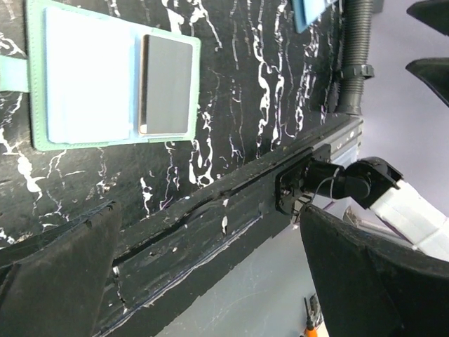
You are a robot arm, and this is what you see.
TCP to the dark grey rectangular credit card along tool axis: 16.1cm
lateral move to align with the dark grey rectangular credit card: left 4.2cm
the flat teal-green rectangular card holder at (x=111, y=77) left/right of gripper: left
axial distance tip to the flat teal-green rectangular card holder: 13.4cm
